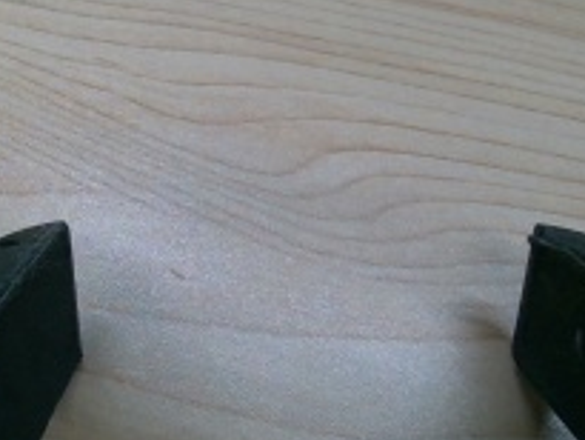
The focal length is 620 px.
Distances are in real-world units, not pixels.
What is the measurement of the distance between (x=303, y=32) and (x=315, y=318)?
0.218 ft

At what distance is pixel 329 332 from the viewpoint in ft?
0.345

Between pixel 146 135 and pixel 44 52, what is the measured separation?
0.032 metres

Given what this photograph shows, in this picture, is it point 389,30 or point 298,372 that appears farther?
point 389,30

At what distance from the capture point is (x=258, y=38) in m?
0.137

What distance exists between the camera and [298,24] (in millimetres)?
140

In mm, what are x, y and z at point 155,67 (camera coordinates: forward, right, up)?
(131, -29, 32)

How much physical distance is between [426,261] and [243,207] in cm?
3.5

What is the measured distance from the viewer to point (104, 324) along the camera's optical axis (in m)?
0.103

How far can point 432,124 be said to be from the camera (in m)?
0.129

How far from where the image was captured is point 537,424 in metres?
0.100

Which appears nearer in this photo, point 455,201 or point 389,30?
point 455,201

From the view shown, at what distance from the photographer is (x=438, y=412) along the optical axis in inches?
3.94

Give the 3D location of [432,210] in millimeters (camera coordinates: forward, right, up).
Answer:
(119, 26, 2)

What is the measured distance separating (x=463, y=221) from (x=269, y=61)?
0.053 m

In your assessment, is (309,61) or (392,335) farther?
(309,61)

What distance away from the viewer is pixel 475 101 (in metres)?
0.132

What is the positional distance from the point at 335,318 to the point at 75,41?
8.2 centimetres

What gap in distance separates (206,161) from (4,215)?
0.129 feet

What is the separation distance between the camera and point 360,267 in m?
0.112

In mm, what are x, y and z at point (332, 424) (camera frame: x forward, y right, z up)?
(98, 6, -32)
